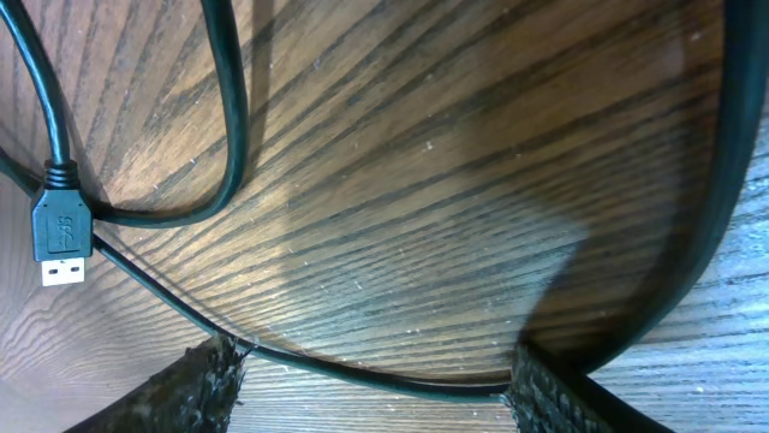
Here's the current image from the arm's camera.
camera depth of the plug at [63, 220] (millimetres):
130
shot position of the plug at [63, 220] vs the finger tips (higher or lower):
higher
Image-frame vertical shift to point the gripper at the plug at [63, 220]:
up
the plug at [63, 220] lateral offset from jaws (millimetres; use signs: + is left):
107
